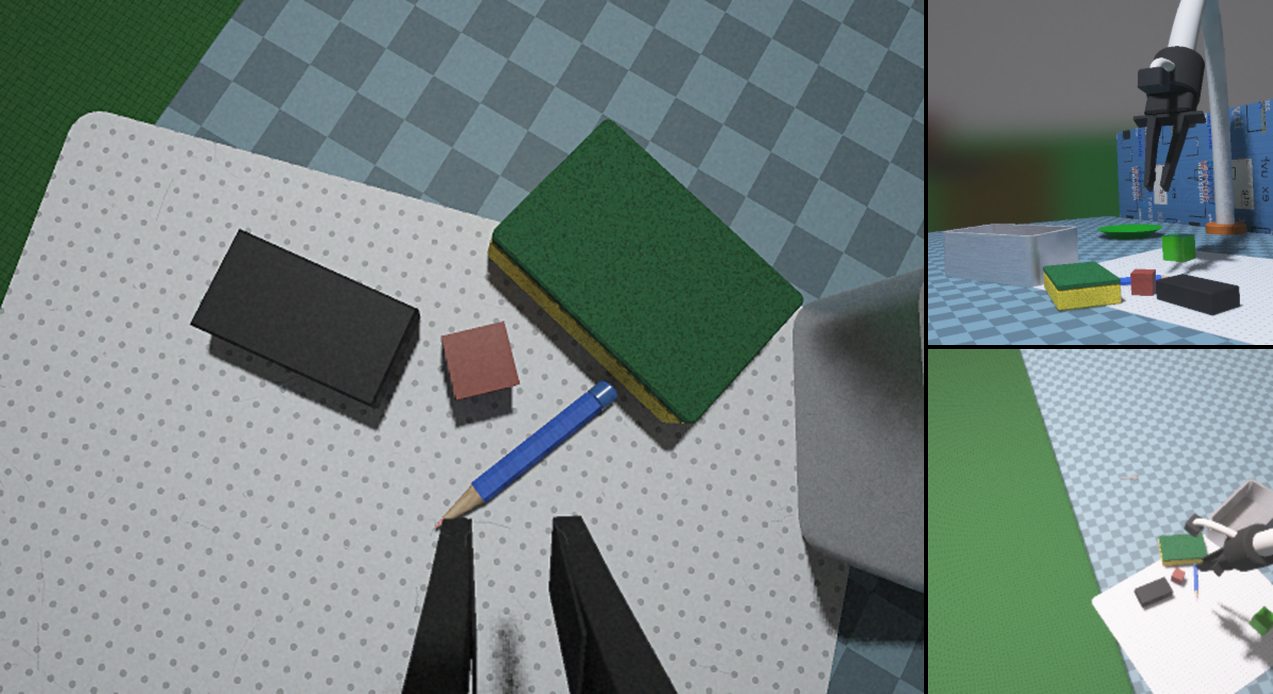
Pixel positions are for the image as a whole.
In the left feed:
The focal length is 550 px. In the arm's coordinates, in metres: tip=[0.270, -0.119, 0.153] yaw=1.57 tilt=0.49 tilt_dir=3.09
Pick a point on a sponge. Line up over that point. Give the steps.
Sponge: at (643, 275)
Spot straight below the gripper: (477, 482)
Gap right in the image ≈ 0.065 m
Gap up in the image ≈ 0.080 m
Image right, in the arm's axes = (cos(yaw), sin(yaw)) = (cos(1.57), sin(1.57)) = (0.001, 1.000)
Image up, in the arm's axes = (-sin(yaw), cos(yaw)) = (-1.000, 0.001)
Move = gap right · image right + gap up · image up = 0.065 · (0.001, 1.000) + 0.080 · (-1.000, 0.001) = (-0.080, 0.065) m
New position = tip + move = (0.270, -0.119) + (-0.080, 0.065) = (0.190, -0.054) m
Distance to move = √((-0.080)² + 0.065²) = 0.103 m
Already lined up (within 0.02 m)? 0.103 ≥ 0.02, so no
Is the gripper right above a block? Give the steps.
Block: at (480, 361)
Spot straight below the gripper: (477, 482)
Gap right in the image ≈ 0.001 m
Gap up in the image ≈ 0.048 m
Image right, in the arm's axes = (cos(yaw), sin(yaw)) = (cos(1.57), sin(1.57)) = (0.001, 1.000)
Image up, in the arm's axes = (-sin(yaw), cos(yaw)) = (-1.000, 0.001)
Move = gap right · image right + gap up · image up = 0.001 · (0.001, 1.000) + 0.048 · (-1.000, 0.001) = (-0.048, 0.001) m
New position = tip + move = (0.270, -0.119) + (-0.048, 0.001) = (0.222, -0.118) m
Distance to move = √((-0.048)² + 0.001²) = 0.048 m
Lined up (within 0.02 m)? 0.048 ≥ 0.02, so no
